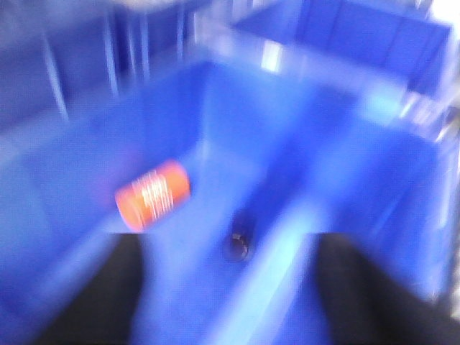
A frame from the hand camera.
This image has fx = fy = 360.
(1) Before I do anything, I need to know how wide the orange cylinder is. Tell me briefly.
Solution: The orange cylinder: about 0.053 m.
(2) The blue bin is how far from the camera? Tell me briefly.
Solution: Roughly 0.465 m from the viewpoint.
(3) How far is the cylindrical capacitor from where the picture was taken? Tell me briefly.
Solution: 0.421 m, roughly.
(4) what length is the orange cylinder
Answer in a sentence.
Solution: I'd say 0.093 m.
